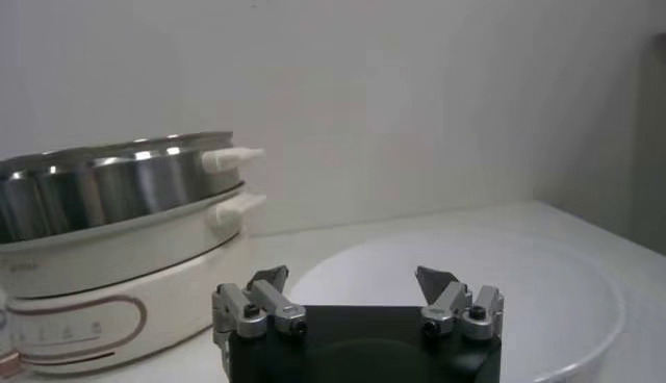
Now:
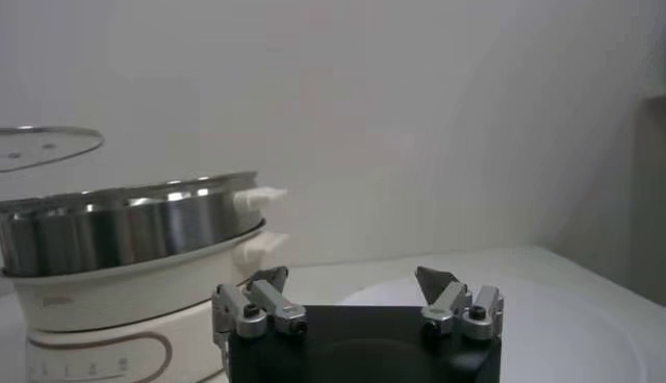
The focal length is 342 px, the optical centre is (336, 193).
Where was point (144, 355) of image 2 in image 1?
[117, 318]
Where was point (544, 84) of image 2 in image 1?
[541, 28]
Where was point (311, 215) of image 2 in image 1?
[301, 180]
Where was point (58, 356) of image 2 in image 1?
[34, 321]
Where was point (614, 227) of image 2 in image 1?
[615, 177]
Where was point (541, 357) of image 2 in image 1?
[525, 304]
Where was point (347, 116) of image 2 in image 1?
[332, 74]
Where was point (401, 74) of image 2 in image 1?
[386, 25]
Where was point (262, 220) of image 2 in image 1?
[241, 182]
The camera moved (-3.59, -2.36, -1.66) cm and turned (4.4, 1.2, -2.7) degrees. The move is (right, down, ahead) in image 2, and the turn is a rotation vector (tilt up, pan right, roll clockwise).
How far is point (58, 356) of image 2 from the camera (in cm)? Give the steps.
In image 1: (34, 321)
Lens distortion: small
Corrected for the turn = (34, 321) rotated by (-4.4, -1.2, 2.7) degrees = (4, 339)
Disparity in x = 4 − 58 = -54 px
Pixels from centre = 4 − 336 = -332 px
Depth = (focal length × move right − pixels from centre × move ahead) / disparity = (342 × (-3.59) − (-332) × (-1.66)) / (-54) = (-1227.78 − 551.12) / (-54) = -1778.9 / (-54) = 32.9 cm
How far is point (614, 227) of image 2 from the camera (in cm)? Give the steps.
In image 1: (615, 177)
Lens distortion: small
Corrected for the turn = (615, 177) rotated by (-4.4, -1.2, 2.7) degrees = (603, 216)
Disparity in x = 603 − 614 = -11 px
Pixels from centre = 603 − 336 = 267 px
Depth = (focal length × move right − pixels from centre × move ahead) / disparity = (342 × (-3.59) − 267 × (-1.66)) / (-11) = (-1227.78 − (-443.22)) / (-11) = -784.56 / (-11) = 71.3 cm
